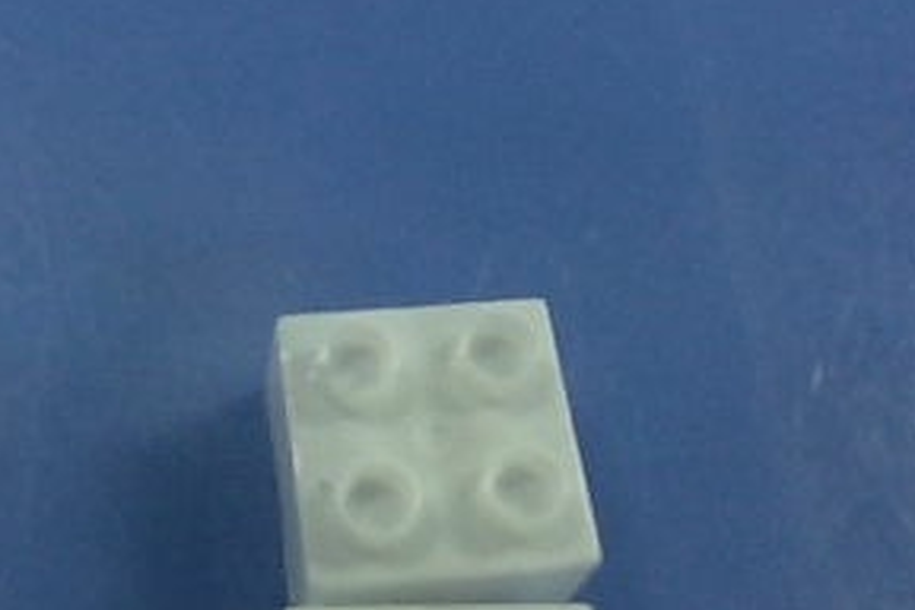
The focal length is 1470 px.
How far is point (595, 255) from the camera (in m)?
0.200
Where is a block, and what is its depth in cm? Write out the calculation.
Pixel: (427, 446)
Opposite edges: (276, 469), (577, 448)
Size in pixels = sqrt((577 - 276)**2 + (469 - 448)**2) = 302 px
Real size ~ 3.3 cm
Distance = focal length * real size / size in pixels = 1470 * 3.3 / 302 = 16.1 cm
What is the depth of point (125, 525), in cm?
17.4
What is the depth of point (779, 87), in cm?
21.9
